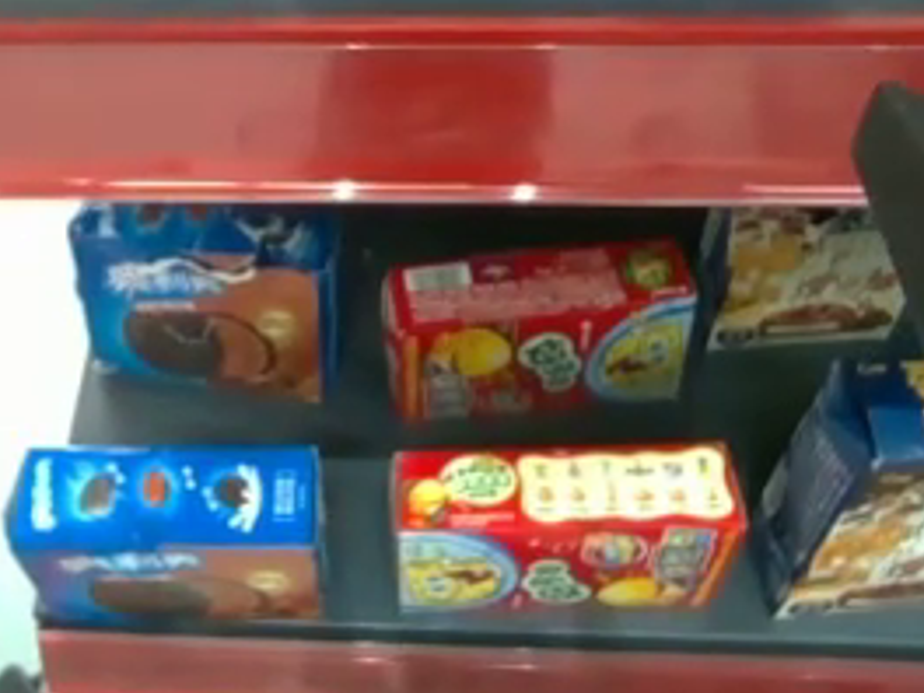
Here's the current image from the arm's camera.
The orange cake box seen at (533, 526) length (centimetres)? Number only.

14.9

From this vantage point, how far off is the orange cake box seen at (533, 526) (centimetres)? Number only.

49.5

